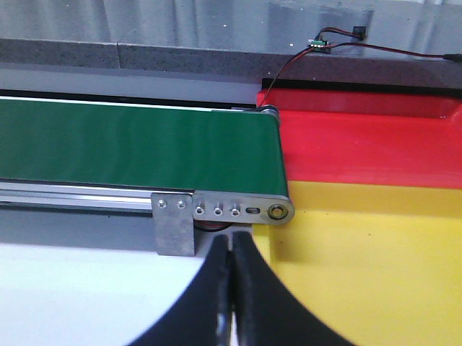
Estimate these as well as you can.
* **the metal bracket at (172, 208) lateral displacement:** Left 4.9 cm
* **the metal bracket at (172, 208) distance to camera:** 29.2 cm
